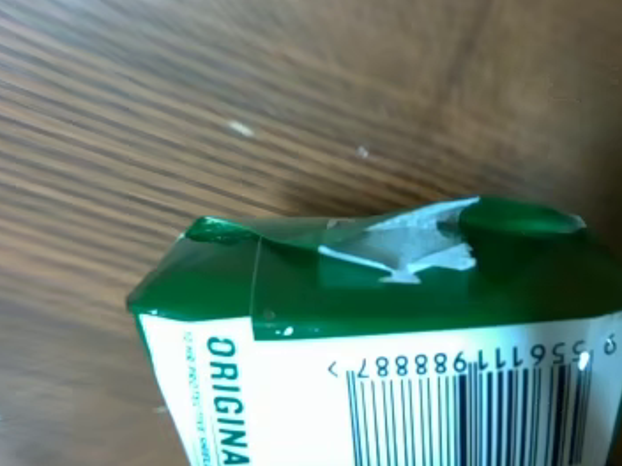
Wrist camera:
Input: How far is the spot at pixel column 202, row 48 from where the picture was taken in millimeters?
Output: about 89 mm
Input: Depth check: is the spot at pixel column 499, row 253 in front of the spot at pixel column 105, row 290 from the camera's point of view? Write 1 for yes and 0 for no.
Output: 1
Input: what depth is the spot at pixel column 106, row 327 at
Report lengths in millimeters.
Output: about 116 mm
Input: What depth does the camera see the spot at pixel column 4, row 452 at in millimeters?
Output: about 136 mm
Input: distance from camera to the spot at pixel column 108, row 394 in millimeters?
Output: about 125 mm
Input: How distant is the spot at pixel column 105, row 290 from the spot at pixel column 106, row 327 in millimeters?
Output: about 9 mm
